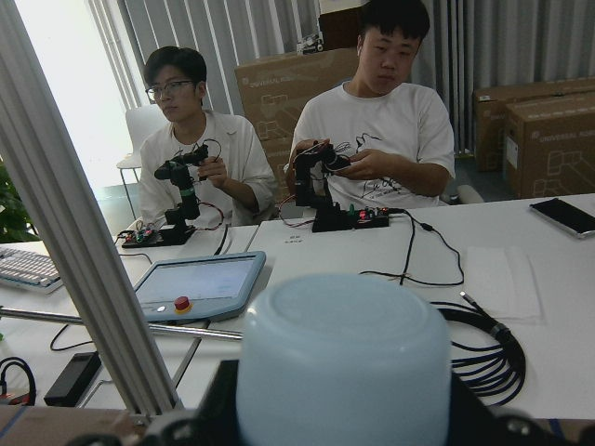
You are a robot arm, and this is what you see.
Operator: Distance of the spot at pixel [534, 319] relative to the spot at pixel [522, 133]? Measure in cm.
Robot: Roughly 197.3 cm.
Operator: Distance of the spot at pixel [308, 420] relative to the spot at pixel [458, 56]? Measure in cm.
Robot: Roughly 329.3 cm.
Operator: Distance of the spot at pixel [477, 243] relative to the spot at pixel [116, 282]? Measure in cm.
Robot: Roughly 75.7 cm.
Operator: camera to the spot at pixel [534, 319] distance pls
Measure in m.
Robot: 0.721 m.
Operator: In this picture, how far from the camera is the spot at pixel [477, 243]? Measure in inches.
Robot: Depth: 37.2 in.
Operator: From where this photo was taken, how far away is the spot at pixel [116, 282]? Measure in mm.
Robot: The depth is 463 mm.
